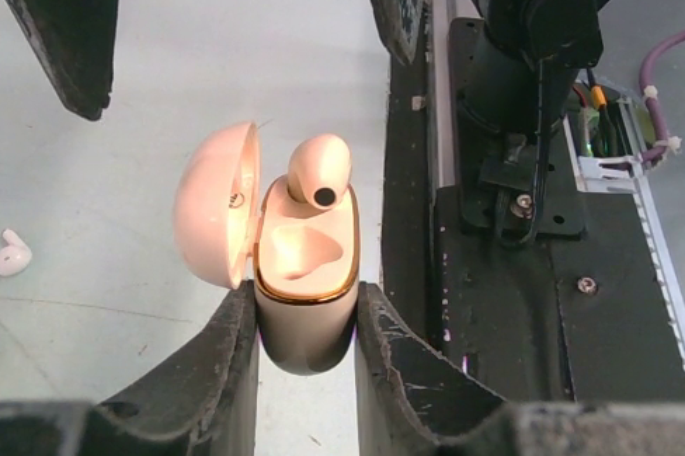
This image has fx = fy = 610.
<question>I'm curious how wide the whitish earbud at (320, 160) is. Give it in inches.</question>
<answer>0.6</answer>
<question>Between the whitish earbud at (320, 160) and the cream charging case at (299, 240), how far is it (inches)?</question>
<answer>0.8</answer>
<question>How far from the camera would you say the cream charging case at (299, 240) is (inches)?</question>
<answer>5.2</answer>
